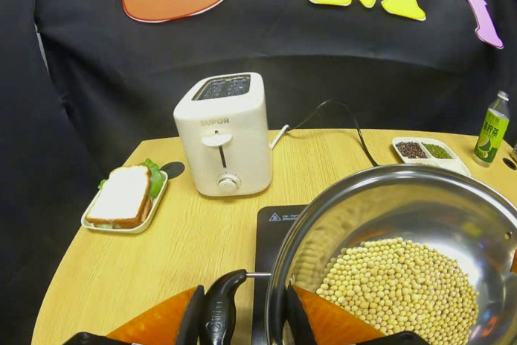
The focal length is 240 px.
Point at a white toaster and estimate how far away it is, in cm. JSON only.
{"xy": [219, 110], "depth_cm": 25.8}
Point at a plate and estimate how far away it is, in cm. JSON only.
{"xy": [123, 231], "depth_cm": 30.0}
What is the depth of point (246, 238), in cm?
29.9
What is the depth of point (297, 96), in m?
0.516
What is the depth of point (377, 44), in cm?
40.3
